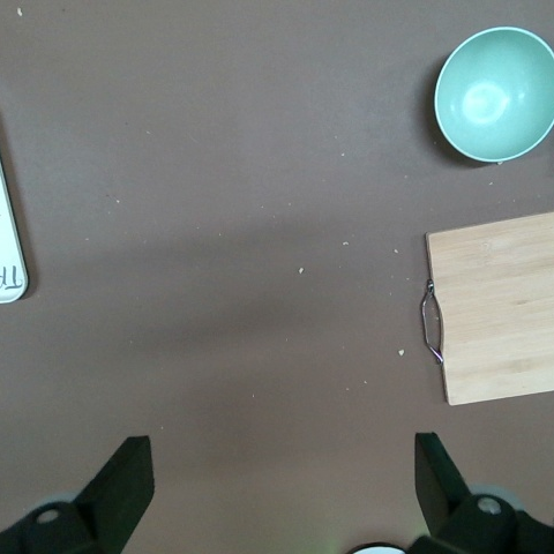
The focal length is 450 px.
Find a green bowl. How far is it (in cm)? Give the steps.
Pixel: (500, 83)
Edge pixels: (455, 50), (543, 138)
Apparent span = sqrt((543 - 455)**2 + (138 - 50)**2) = 124 px
Actual span ~ 13.4 cm
Depth = focal length * actual span / apparent span = 450 * 13.4 / 124 = 48.6 cm
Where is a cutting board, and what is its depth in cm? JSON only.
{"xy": [536, 305], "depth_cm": 56.1}
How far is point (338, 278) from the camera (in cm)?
57.4
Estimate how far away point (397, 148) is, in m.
0.533
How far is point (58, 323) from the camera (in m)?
0.604
